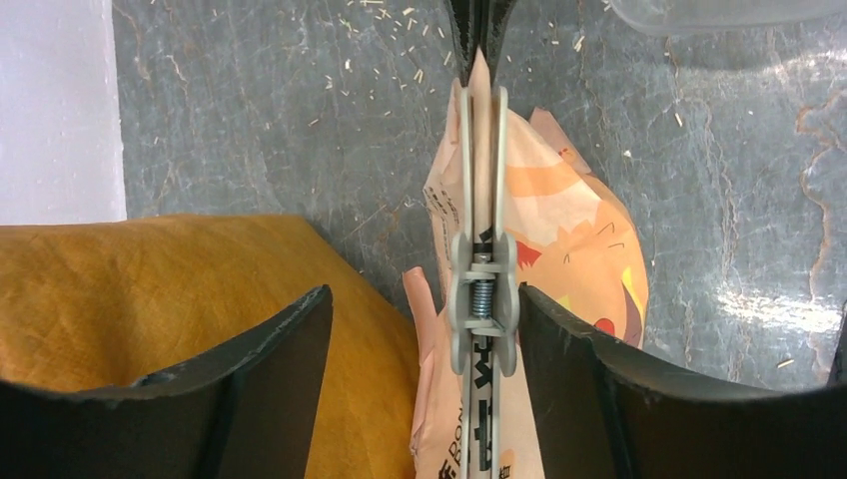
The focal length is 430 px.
Along the approach axis only, how far from the fingertips to the paper bag at (565,217)? (in mm)
roughly 54 mm
The paper bag at (565,217) is to the right of the end effector, true?
yes
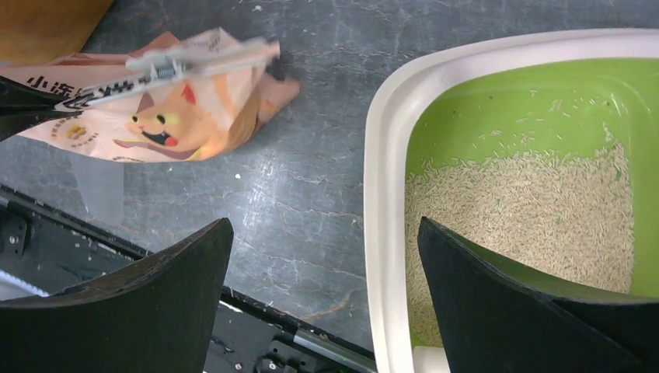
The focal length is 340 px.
Along the approach axis only, how far from the fingertips to the bag at (175,113)? (in mm)
roughly 172 mm
The bag at (175,113) is to the right of the end effector, true?
no
